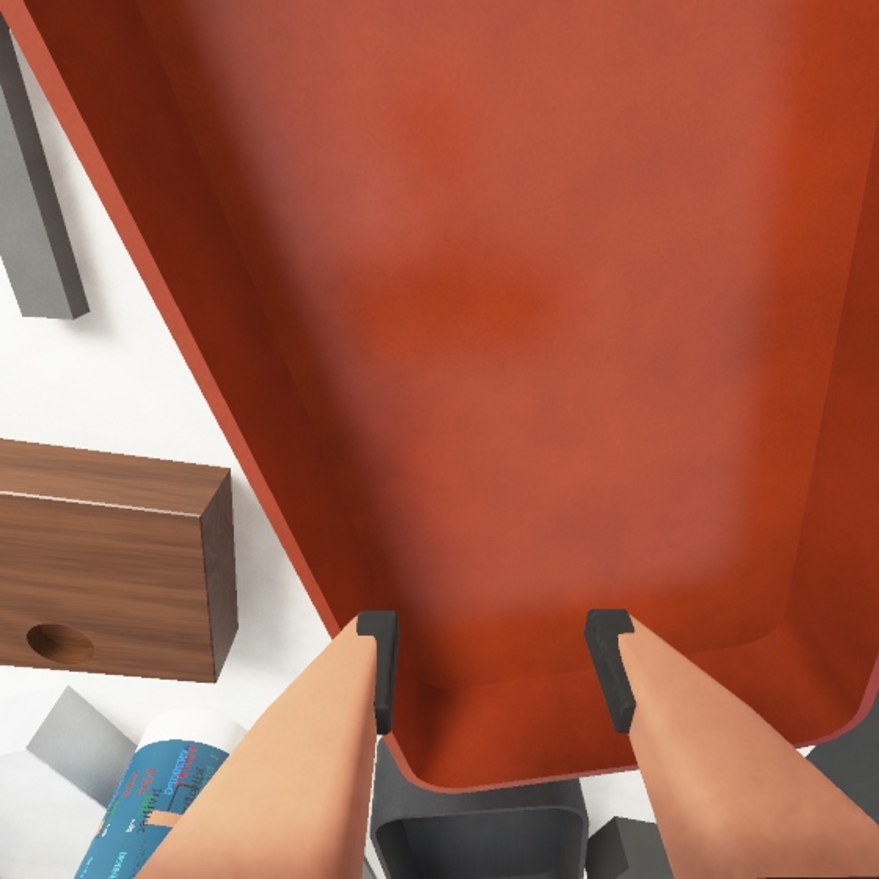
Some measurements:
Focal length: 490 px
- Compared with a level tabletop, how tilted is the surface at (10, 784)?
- 0 degrees.
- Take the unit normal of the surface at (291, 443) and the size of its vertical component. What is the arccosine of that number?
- 90 degrees.
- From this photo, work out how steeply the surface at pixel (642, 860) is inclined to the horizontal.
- 89 degrees.
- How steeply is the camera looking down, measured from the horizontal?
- 59 degrees.
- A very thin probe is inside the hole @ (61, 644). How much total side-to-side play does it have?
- 2.3cm.
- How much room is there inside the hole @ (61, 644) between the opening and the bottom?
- 0.7cm.
